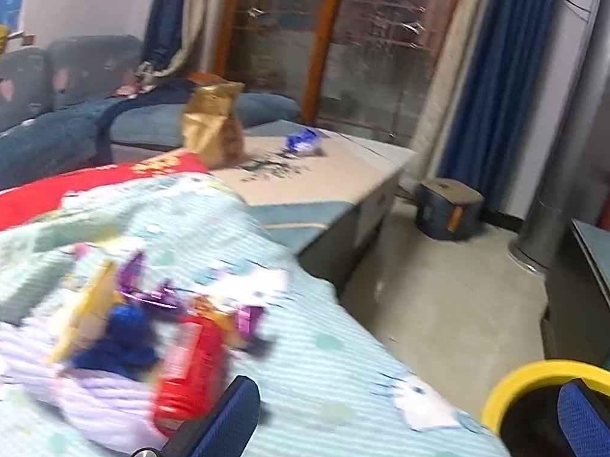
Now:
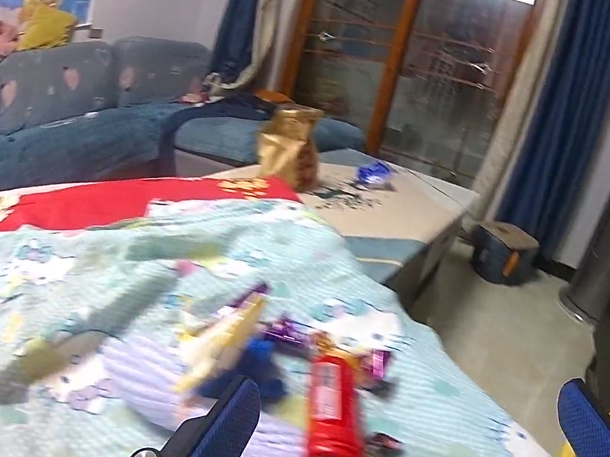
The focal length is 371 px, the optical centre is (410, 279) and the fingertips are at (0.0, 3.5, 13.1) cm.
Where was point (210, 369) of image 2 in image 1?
[72, 339]
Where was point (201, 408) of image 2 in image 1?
[71, 379]
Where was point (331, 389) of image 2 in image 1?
[184, 349]
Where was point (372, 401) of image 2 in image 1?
[244, 361]
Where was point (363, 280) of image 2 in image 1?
[254, 240]
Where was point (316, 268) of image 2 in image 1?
[205, 233]
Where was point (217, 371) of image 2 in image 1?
[83, 341]
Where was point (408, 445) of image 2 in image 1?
[276, 406]
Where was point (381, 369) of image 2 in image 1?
[247, 326]
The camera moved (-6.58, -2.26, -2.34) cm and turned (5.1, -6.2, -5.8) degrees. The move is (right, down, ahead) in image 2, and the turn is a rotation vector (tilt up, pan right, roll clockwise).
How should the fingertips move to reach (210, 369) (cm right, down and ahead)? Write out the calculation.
Same point in image 1: (72, 339)
Lens distortion: too large to triangulate
Depth by eye ≈ 18.6 cm
Right of the camera ≈ -11.5 cm
Down from the camera ≈ 5.2 cm
From the fingertips = (right, down, depth) − fingertips = (-11.5, 5.2, 18.6) − (0.0, 3.5, 13.1) = (-11.5, 1.7, 5.5) cm
Between the fingers? no
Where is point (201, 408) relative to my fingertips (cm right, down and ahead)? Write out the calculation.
Same point in image 1: (71, 379)
Lens distortion: too large to triangulate
Depth by eye ≈ 17.7 cm
Right of the camera ≈ -11.8 cm
Down from the camera ≈ 7.3 cm
From the fingertips = (right, down, depth) − fingertips = (-11.8, 7.3, 17.7) − (0.0, 3.5, 13.1) = (-11.8, 3.8, 4.6) cm
Between the fingers? no
